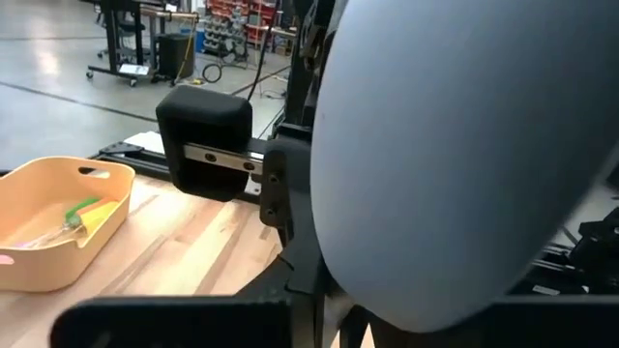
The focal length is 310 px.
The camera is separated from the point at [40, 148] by 211.2 centimetres.
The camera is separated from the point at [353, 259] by 6.6 centimetres.
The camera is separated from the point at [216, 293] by 41.2 centimetres.
